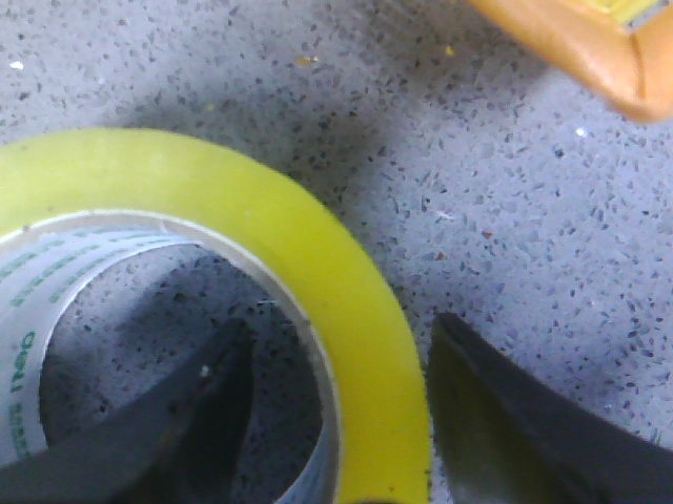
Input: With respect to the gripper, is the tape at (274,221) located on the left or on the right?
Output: left
